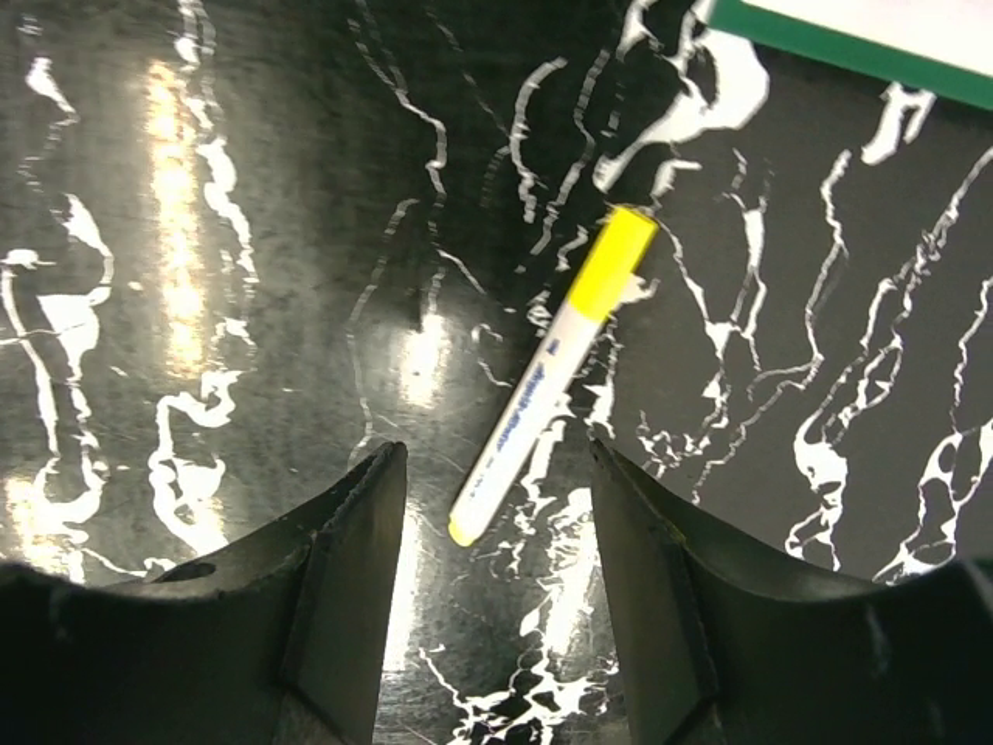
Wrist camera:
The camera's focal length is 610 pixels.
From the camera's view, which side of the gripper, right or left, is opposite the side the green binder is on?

left

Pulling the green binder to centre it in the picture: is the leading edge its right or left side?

left

